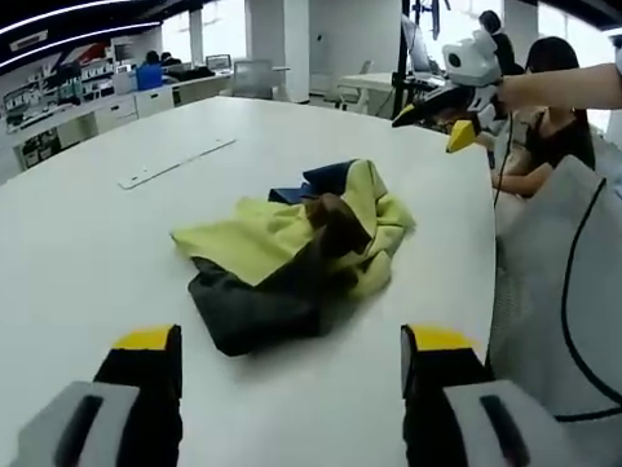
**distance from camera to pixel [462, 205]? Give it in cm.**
Approximately 40.3 cm.

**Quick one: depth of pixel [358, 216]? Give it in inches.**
Approximately 11.7 in.

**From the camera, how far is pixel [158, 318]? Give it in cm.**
Approximately 22.0 cm.

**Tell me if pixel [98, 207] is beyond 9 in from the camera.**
Yes.

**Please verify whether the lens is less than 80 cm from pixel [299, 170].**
Yes.

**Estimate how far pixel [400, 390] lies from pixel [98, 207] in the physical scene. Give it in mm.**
Approximately 497 mm.

